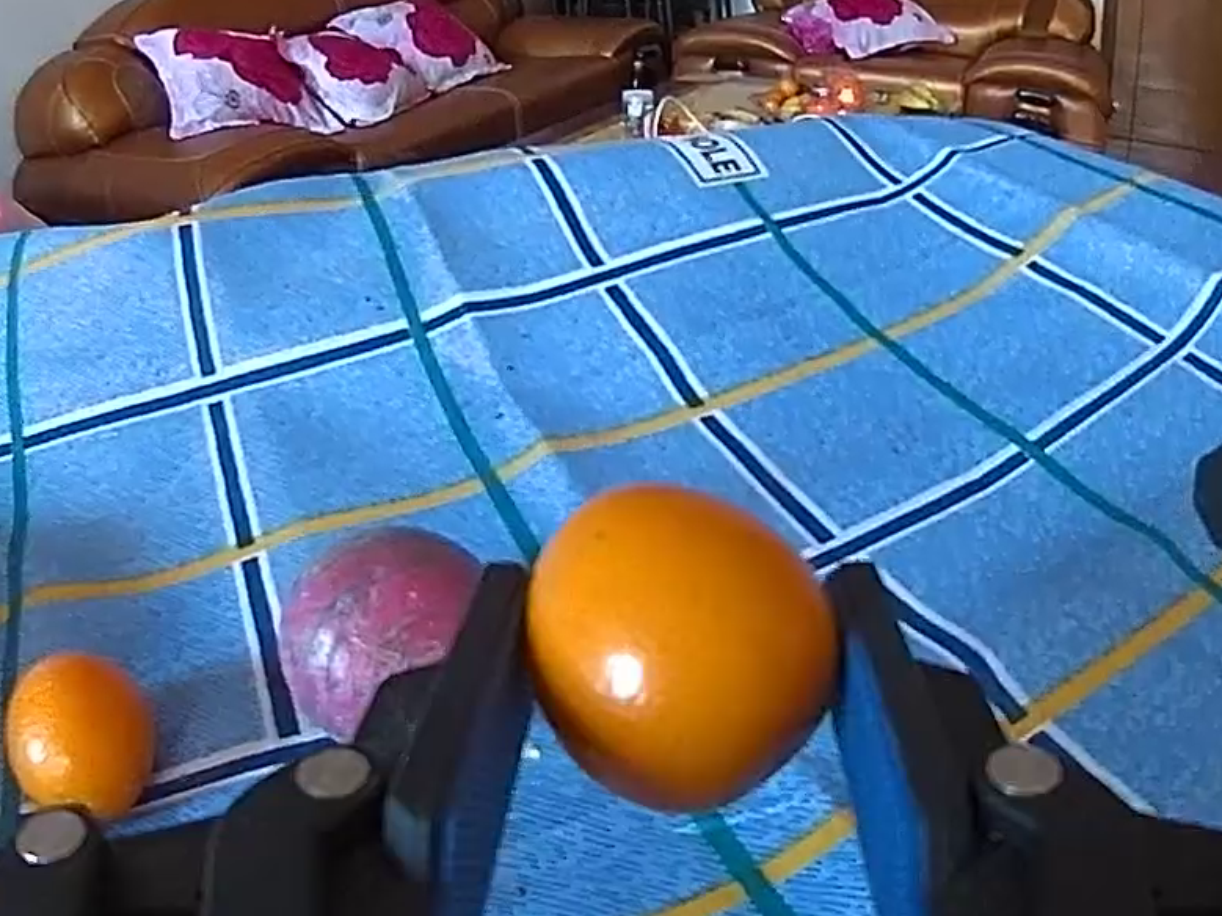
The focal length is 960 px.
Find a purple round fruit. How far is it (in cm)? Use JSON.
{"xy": [378, 609], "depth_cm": 18.1}
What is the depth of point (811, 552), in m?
0.259
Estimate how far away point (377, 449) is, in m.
0.298
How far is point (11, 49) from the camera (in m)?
2.051
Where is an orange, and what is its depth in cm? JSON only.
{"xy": [675, 631], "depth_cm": 9.4}
